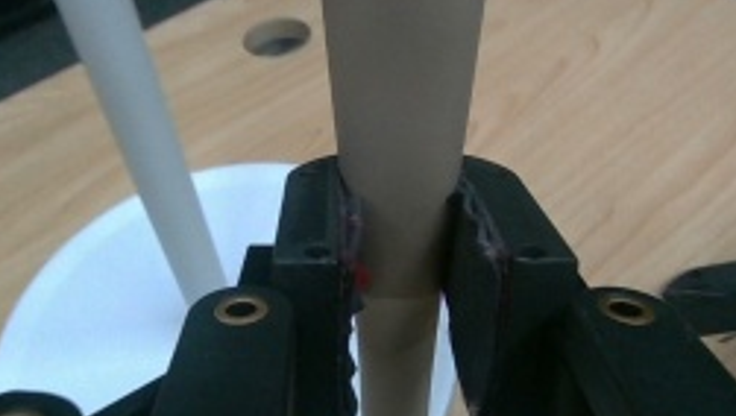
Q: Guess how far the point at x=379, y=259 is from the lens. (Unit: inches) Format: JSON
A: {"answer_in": 3.9}
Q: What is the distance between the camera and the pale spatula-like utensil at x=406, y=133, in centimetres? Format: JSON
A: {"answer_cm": 8.4}
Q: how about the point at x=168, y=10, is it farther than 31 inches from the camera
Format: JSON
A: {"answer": true}
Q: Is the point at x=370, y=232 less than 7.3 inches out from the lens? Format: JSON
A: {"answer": true}
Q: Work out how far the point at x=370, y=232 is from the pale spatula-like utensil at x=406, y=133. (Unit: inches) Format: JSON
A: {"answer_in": 0.7}
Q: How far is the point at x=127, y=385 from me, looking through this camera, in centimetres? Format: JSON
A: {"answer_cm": 27.4}
